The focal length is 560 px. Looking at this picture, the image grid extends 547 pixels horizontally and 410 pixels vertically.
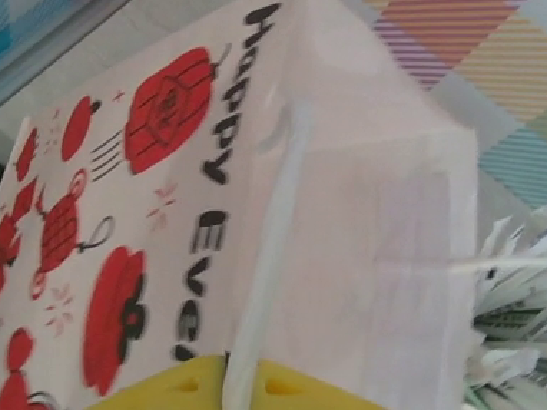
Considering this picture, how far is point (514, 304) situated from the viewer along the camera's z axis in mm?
390

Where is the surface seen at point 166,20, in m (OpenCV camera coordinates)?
(-0.108, -0.186, 0.553)

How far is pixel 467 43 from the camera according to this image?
1.721ft

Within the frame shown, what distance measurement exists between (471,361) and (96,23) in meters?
0.455

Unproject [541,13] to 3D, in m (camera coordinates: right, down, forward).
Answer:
(0.221, -0.158, 0.471)

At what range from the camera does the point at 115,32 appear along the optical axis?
0.528 metres

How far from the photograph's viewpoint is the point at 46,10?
0.545m

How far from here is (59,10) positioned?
1.827 feet

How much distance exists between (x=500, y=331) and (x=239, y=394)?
1.173ft

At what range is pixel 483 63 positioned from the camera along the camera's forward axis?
1.745 feet

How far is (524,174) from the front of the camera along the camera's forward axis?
60.1 cm

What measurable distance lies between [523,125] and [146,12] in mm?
387

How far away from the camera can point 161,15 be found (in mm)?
554

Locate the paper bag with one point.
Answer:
(139, 189)
